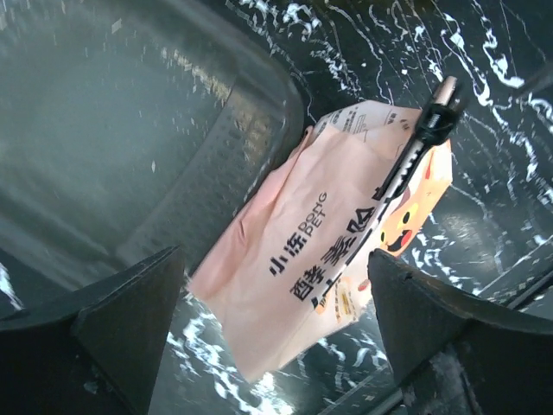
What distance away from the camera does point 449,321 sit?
0.078 m

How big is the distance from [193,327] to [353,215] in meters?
0.224

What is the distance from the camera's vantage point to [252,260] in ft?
0.797

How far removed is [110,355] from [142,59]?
0.348 meters

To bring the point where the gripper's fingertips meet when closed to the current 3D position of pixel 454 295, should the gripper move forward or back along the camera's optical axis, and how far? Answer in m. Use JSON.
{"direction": "back", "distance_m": 0.056}

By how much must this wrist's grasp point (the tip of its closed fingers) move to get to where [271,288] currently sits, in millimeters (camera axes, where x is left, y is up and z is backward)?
(2, -32, -72)

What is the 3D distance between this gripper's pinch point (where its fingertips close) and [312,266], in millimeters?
69

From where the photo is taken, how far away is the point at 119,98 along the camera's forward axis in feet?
1.144

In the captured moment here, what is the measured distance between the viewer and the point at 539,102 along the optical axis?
40.3cm

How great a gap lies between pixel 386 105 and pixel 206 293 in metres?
0.200

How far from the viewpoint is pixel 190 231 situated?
0.275 metres

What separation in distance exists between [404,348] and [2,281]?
392mm

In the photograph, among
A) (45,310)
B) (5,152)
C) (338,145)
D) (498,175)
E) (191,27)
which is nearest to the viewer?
(45,310)

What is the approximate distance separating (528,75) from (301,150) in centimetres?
33.4

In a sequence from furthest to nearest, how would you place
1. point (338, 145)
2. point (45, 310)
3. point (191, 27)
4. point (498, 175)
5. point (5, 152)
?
point (498, 175) → point (5, 152) → point (191, 27) → point (338, 145) → point (45, 310)

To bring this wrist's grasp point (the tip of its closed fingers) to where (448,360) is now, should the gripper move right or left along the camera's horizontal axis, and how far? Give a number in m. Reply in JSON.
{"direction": "right", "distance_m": 0.042}

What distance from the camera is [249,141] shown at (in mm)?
285

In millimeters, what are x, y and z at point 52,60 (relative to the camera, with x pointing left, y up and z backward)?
(234, 155, -345)

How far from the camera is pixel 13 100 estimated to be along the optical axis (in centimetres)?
33.9

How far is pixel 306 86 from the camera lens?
0.380 meters

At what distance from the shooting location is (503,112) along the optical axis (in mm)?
398

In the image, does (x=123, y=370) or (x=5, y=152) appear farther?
(x=5, y=152)

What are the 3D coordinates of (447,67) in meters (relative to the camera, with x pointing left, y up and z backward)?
(-0.201, 0.171, -0.396)

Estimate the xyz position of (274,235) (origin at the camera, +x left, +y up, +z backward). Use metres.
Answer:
(0.002, -0.018, -0.245)

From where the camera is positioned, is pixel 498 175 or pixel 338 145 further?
pixel 498 175

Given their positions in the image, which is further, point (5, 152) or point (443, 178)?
point (5, 152)

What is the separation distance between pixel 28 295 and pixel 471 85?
1.767ft
